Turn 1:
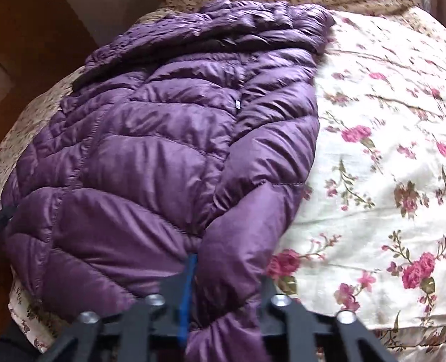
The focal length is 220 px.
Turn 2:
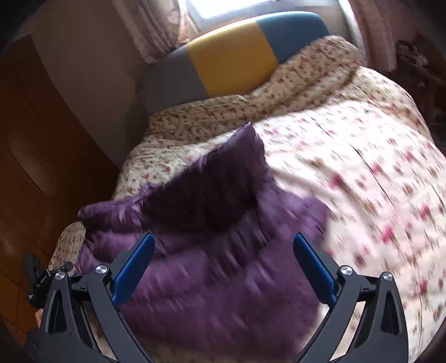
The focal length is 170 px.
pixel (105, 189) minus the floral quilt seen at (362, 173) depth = 118.4 cm.
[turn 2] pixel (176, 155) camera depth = 62.3 cm.
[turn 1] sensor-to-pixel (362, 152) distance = 12.7 cm.
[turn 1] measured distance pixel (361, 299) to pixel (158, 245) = 10.8 cm.
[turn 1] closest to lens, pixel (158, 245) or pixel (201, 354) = Pixel (201, 354).
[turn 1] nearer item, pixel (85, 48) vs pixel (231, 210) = Pixel (231, 210).
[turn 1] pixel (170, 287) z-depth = 8.0 cm.
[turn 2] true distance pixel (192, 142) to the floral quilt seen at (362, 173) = 76.9 cm.
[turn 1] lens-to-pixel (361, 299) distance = 8.0 cm.
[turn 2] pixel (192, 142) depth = 84.3 cm.
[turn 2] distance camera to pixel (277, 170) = 29.7 cm.
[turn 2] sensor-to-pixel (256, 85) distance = 70.6 cm.
